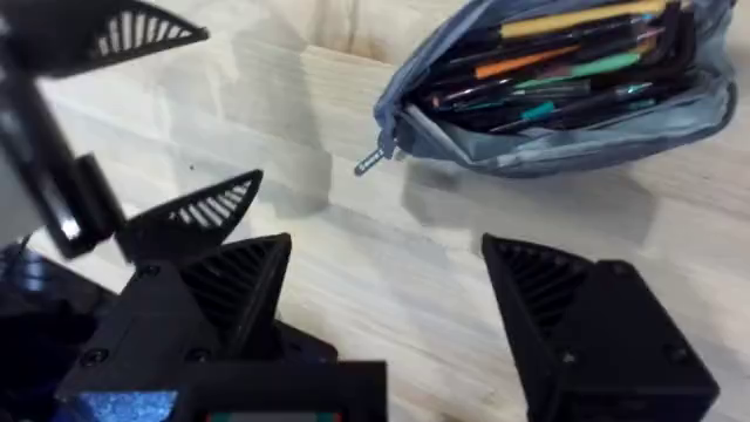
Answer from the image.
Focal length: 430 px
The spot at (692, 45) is 2.5 cm above the tabletop.
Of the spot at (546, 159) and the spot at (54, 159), the spot at (546, 159) is lower.
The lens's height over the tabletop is 35.9 cm.
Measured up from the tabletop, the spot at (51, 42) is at 19.3 cm.
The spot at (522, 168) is 7.8 cm above the tabletop.
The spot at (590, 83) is 3.1 cm above the tabletop.
